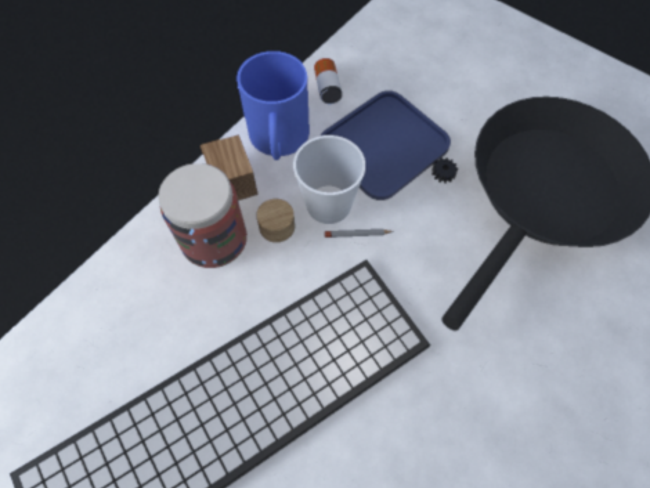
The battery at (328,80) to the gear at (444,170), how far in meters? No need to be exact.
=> Roughly 0.21 m.
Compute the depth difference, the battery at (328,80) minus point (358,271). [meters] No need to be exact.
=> Roughly 0.12 m.
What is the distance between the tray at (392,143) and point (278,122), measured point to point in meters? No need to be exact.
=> Roughly 0.17 m.
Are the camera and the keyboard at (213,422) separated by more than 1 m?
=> No.
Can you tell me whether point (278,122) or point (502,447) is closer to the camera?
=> Point (502,447).
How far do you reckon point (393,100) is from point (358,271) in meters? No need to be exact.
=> Roughly 0.29 m.
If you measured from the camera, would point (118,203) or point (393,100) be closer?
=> Point (393,100).
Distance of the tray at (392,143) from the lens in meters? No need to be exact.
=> Roughly 0.74 m.
